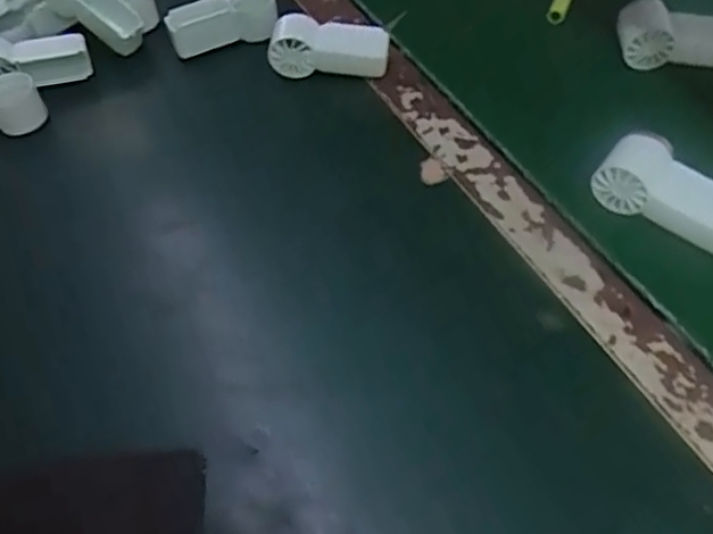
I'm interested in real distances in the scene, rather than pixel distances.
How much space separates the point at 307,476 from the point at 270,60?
33.8 centimetres

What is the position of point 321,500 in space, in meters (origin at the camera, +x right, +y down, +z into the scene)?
(-0.019, 0.122, 0.358)

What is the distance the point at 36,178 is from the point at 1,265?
0.536ft

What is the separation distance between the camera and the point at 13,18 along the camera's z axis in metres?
0.562

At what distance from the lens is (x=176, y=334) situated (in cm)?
80.8

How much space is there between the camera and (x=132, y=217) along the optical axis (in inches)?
26.58

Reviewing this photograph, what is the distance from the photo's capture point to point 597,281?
42.9cm

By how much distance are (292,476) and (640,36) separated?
1.429 feet

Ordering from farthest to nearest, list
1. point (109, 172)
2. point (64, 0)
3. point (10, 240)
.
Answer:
1. point (10, 240)
2. point (109, 172)
3. point (64, 0)

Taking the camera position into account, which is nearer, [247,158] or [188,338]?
[247,158]

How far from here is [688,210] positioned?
44.4cm

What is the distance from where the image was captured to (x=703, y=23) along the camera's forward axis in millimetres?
557

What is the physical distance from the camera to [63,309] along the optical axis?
75.5cm

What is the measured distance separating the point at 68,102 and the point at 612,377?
47.8 cm

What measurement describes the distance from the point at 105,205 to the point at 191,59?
0.553 ft

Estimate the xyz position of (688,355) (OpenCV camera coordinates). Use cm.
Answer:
(19.3, 5.1, 40.1)

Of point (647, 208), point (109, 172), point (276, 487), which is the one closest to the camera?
point (276, 487)

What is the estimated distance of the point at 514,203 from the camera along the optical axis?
0.471 meters

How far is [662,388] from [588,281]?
78 millimetres

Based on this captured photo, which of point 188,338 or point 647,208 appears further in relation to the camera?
point 188,338

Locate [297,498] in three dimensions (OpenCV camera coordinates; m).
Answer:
(-0.031, 0.121, 0.358)

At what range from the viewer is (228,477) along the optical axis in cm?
36.0

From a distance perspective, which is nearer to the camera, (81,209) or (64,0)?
(64,0)
